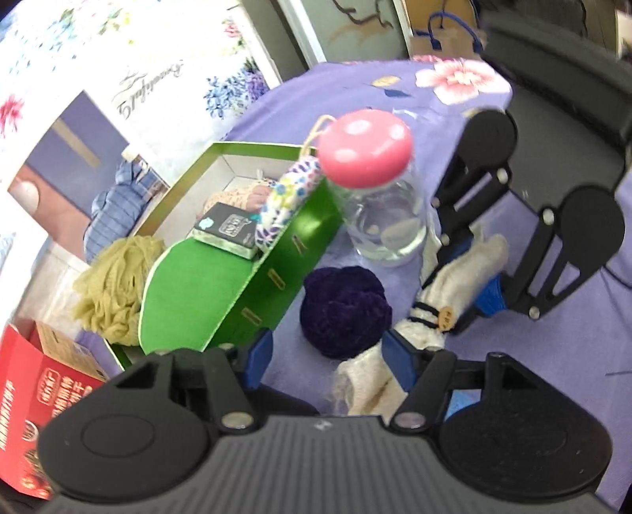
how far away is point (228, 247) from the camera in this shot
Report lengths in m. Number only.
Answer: 0.255
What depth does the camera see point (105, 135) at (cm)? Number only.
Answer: 28.2
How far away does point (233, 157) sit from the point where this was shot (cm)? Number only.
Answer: 37.0
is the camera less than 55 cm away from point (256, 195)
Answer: Yes.
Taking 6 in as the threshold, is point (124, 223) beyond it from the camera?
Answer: Yes.
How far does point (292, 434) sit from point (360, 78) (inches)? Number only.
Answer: 22.7
